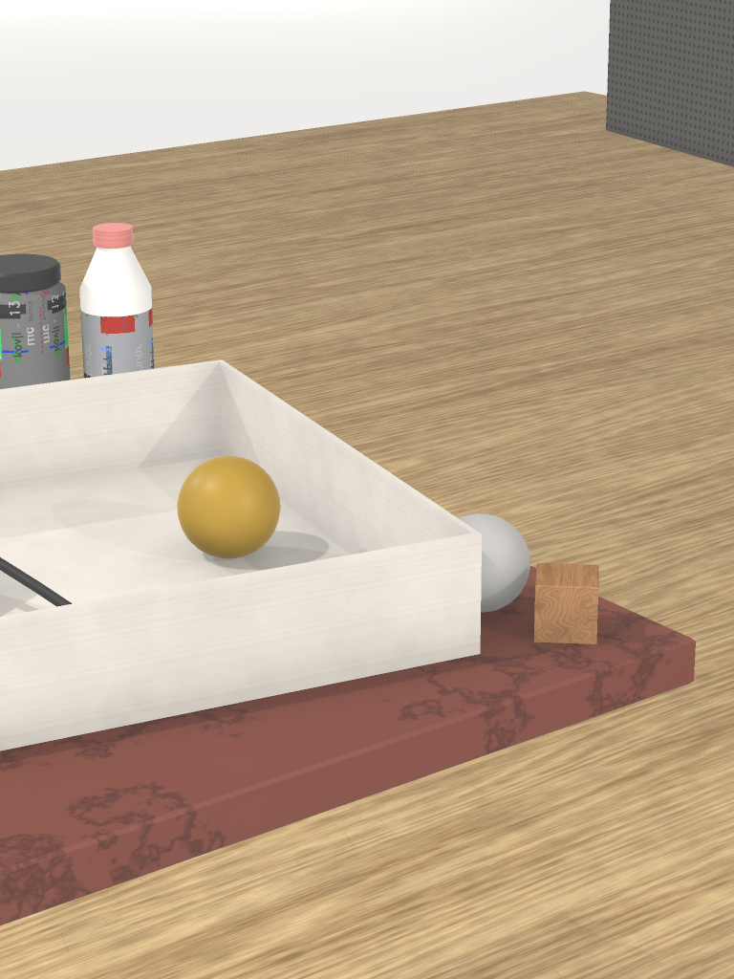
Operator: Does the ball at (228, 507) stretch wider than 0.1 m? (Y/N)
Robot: N
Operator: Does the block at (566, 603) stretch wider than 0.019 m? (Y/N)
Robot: Y
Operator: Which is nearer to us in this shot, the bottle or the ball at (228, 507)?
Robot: the ball
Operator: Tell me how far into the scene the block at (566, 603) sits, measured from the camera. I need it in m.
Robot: 1.29 m
